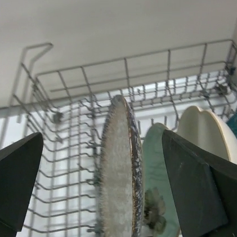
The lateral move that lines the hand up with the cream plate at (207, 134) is 6.4 inches to the right.
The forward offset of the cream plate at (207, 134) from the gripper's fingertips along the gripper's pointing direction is 4.5 inches.
